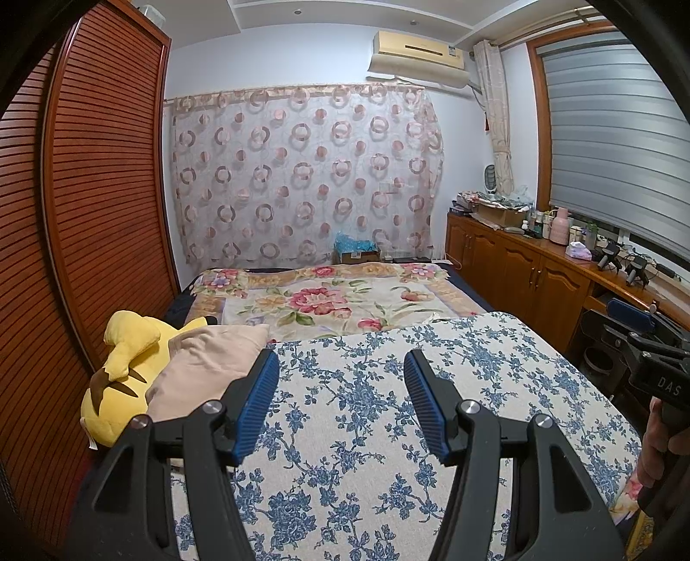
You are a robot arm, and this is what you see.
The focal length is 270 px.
The distance from the camera to the blue-flowered cloth near (367, 410) comes out to 320 millimeters.
The distance from the camera to the surface at (497, 429) comes out to 62 millimeters.
The distance from the camera to the surface at (552, 300) comes out to 1130 millimeters.
The distance from the camera to the surface at (438, 199) comes out to 2148 millimeters.
The distance from the camera to the surface at (166, 296) comes out to 1060 millimeters.
The distance from the camera to the surface at (555, 198) comes out to 1403 millimeters.
The camera is separated from the surface at (551, 382) by 318 millimeters.
